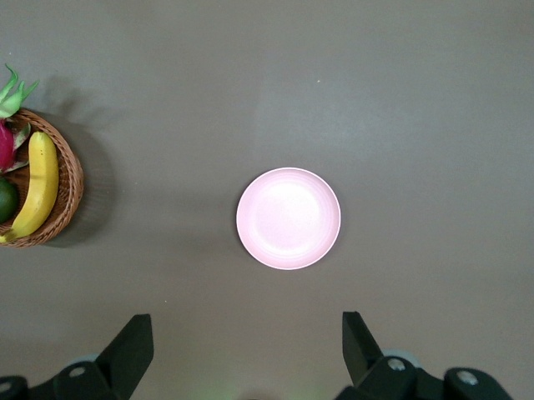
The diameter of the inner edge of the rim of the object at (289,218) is 17.9 centimetres.
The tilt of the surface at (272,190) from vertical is 86°.
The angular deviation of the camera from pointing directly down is 8°.
